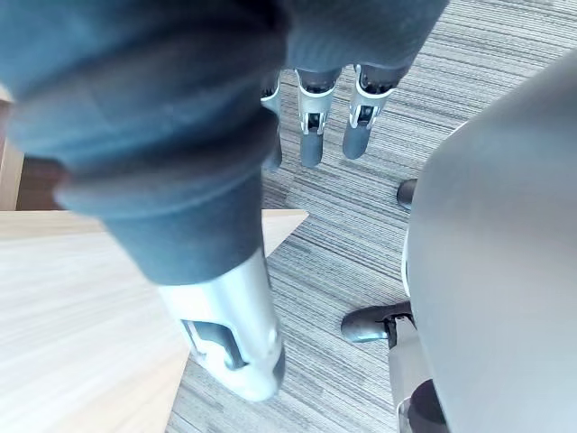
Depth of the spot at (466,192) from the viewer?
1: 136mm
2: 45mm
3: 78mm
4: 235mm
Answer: 1: 136mm
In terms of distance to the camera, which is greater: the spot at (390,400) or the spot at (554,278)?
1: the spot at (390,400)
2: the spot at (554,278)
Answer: 1: the spot at (390,400)
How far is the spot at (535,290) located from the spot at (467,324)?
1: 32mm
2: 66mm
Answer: 1: 32mm
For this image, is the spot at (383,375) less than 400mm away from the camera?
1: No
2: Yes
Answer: 1: No
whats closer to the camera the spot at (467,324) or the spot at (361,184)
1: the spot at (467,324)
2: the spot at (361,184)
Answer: 1: the spot at (467,324)
